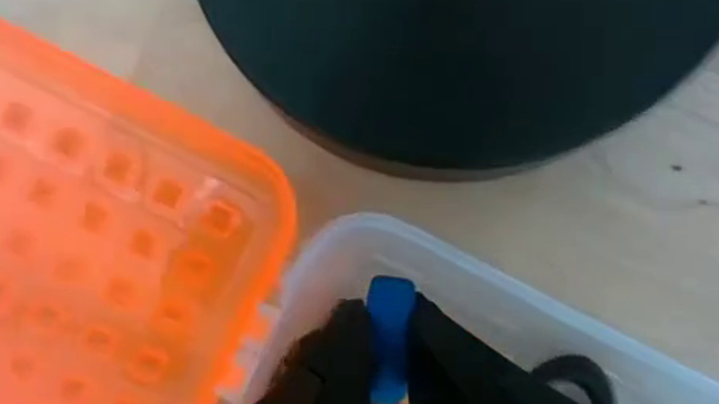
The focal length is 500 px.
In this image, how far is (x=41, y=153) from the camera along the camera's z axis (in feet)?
0.488

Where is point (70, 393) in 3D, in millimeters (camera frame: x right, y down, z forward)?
(-86, 57, 142)

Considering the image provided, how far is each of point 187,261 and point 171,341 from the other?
0.023 meters

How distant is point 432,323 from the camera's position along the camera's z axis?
3.55 inches

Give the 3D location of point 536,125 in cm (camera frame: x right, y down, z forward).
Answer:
(4.0, -1.7, 11.7)

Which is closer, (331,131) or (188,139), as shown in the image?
(331,131)

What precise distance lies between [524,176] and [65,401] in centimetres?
14.9

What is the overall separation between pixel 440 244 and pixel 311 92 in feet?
0.181

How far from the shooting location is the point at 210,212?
0.471ft

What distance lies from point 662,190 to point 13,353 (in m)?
0.192

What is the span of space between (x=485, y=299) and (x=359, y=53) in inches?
2.89

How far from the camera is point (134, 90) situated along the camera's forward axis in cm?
14.9

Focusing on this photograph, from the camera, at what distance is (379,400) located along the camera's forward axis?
0.303 feet

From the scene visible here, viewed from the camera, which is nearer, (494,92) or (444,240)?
(494,92)

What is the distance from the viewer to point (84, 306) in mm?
144

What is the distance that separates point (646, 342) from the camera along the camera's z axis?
13.6 cm

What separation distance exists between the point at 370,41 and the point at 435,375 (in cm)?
7.9

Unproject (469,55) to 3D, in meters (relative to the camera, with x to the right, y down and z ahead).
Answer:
(0.025, -0.034, 0.119)

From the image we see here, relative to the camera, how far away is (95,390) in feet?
0.465

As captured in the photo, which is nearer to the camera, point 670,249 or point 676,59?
point 676,59

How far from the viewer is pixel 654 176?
0.139 meters
